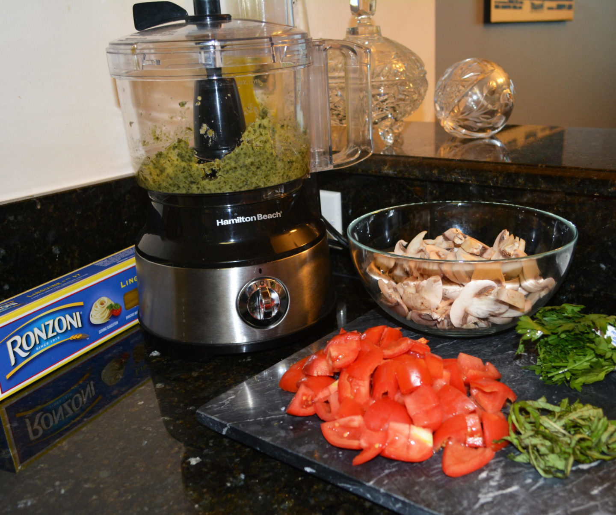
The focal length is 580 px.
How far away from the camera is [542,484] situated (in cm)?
55

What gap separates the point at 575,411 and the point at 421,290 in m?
0.24

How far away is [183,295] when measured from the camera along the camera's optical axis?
77 cm

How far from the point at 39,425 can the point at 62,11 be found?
0.61 m

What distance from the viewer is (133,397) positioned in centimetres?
77

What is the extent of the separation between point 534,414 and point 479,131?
702 mm

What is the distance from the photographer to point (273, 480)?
61 cm

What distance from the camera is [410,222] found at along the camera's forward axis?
3.16 feet

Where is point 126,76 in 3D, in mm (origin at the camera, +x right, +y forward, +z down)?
(-244, 781, -244)

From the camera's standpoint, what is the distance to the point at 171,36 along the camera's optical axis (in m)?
0.74

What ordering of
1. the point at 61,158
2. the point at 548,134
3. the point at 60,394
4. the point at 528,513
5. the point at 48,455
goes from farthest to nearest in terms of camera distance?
the point at 548,134 > the point at 61,158 > the point at 60,394 > the point at 48,455 > the point at 528,513

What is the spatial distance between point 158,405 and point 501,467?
0.42 metres

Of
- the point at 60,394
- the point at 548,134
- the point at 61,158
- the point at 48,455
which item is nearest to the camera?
the point at 48,455

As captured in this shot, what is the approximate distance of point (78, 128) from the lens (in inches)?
37.2

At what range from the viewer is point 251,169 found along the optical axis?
2.48 feet

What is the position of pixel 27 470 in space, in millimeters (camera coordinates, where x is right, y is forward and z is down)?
(-310, 640, 235)

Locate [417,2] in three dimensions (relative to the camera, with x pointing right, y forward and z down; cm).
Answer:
(31, 163, -71)

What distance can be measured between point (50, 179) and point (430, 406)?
0.68 meters

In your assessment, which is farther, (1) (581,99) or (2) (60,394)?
(1) (581,99)

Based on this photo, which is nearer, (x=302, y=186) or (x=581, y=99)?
(x=302, y=186)

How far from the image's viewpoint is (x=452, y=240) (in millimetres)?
872

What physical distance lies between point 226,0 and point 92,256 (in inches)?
19.8

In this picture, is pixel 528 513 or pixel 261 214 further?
pixel 261 214
